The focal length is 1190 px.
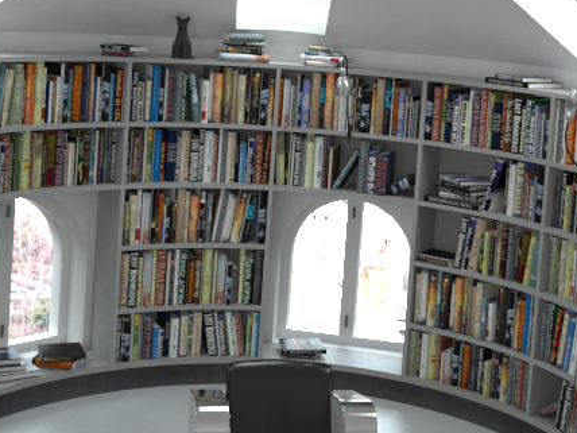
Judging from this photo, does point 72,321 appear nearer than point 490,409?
No

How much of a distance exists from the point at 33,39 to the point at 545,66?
10.1 ft

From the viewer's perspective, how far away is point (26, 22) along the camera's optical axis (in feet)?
22.9

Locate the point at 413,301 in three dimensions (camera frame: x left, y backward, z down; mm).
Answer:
(-783, -7566, 526)

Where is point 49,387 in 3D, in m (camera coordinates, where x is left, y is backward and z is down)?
(1.40, -7.33, 0.99)

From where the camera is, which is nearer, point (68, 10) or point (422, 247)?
point (68, 10)

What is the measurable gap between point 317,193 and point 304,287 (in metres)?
24.4

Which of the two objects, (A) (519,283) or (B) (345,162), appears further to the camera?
(B) (345,162)

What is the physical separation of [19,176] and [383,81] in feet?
7.37

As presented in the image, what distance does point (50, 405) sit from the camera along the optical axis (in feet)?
24.0

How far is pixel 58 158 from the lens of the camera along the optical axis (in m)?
7.13

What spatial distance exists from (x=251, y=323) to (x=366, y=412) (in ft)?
7.60

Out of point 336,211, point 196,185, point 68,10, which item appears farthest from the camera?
point 336,211

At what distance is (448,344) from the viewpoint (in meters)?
7.62

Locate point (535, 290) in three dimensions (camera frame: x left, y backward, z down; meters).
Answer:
(-1.43, -6.91, 0.43)

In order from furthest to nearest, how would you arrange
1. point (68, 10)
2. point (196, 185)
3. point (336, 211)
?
point (336, 211) → point (196, 185) → point (68, 10)

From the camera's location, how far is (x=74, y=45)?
24.1 ft

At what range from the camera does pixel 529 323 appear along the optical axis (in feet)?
23.1

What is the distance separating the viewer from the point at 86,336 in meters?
7.82

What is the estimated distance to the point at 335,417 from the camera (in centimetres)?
582

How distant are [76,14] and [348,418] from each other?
9.92 ft

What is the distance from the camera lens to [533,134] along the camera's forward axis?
22.4ft

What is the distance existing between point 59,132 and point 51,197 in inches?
21.5
